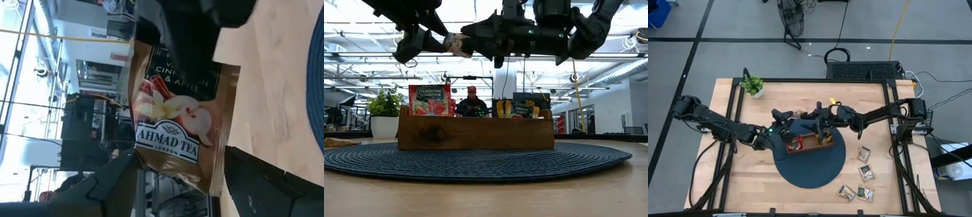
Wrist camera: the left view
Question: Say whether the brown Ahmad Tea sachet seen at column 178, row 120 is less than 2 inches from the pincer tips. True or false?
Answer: true

